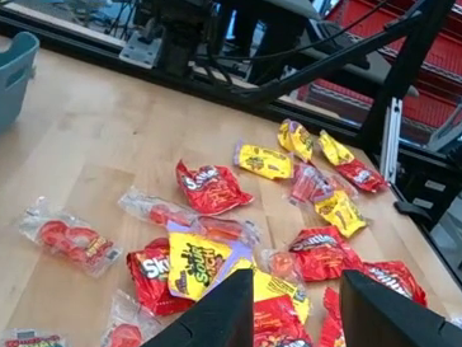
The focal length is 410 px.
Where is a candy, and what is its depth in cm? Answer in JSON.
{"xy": [210, 186], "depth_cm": 42.6}
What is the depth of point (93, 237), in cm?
30.4
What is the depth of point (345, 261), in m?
0.41
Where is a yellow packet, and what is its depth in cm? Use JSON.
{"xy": [336, 210], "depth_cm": 47.4}
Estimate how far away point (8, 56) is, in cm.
40.0
